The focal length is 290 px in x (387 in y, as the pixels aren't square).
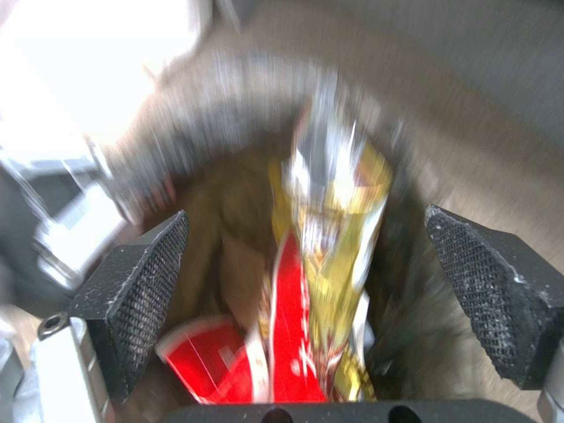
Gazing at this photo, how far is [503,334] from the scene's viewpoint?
81mm

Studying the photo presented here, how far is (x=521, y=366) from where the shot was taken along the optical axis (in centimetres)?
7.5

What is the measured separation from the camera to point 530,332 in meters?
0.072

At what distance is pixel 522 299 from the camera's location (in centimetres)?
7.3

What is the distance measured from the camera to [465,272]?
0.315 feet

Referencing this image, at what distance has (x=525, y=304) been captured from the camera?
0.073 metres

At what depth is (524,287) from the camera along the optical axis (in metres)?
0.073
